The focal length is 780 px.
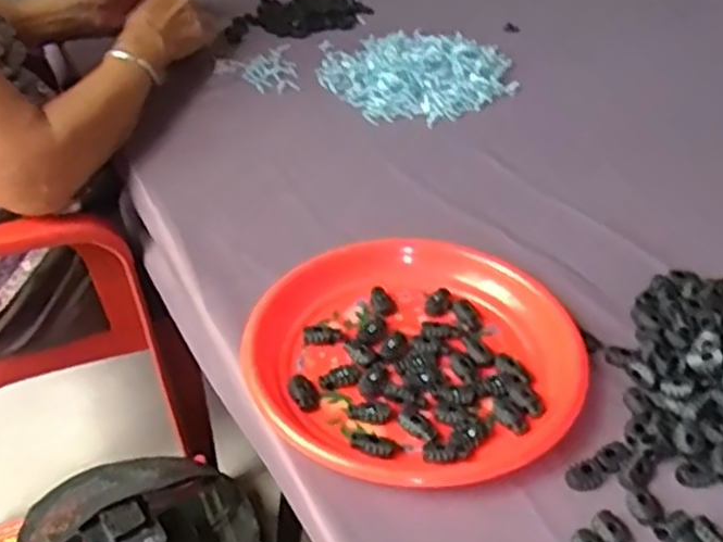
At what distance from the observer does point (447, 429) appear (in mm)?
506

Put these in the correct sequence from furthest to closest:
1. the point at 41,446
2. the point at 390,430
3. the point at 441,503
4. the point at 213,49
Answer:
1. the point at 41,446
2. the point at 213,49
3. the point at 390,430
4. the point at 441,503

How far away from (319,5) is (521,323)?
2.137 ft

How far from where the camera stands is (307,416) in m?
0.523

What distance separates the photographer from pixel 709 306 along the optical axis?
1.882 feet

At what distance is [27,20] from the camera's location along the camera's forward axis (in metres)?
1.001

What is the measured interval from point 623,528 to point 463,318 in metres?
0.189

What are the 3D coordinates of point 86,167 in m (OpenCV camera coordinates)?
(-0.263, -0.099, 0.739)

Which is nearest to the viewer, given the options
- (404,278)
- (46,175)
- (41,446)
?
(404,278)

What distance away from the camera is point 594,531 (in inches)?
17.94

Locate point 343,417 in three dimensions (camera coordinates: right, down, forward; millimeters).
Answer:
(-12, 99, 521)

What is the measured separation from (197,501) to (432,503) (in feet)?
1.808

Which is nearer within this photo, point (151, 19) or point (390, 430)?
point (390, 430)

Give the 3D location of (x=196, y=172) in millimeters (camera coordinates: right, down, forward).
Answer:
(-167, -100, 787)

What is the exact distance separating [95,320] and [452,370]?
0.483 metres

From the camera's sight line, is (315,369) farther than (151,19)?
No

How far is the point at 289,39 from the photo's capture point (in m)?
0.990

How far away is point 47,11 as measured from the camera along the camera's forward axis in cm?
101.0

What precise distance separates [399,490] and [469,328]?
0.152 meters

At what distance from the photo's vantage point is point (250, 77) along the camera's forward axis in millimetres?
919

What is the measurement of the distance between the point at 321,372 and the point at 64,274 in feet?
1.311

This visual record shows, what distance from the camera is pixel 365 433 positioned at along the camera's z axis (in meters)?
0.509

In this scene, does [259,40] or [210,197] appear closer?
[210,197]
